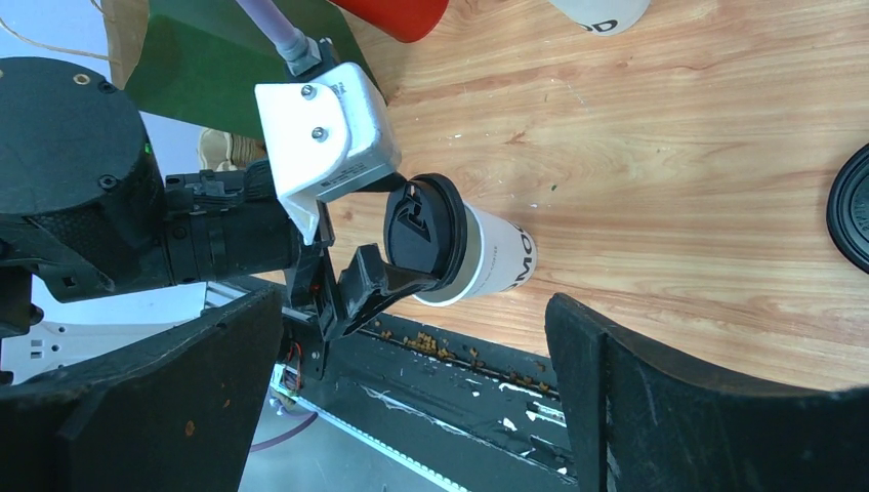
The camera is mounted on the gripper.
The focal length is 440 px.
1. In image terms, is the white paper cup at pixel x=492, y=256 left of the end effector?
no
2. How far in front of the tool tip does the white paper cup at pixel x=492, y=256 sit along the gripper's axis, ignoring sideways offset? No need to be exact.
13 centimetres
